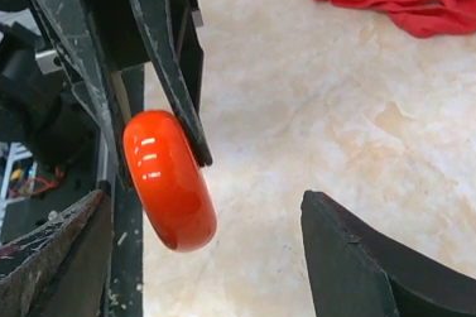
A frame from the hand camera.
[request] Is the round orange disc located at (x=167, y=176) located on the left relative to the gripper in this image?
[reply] yes
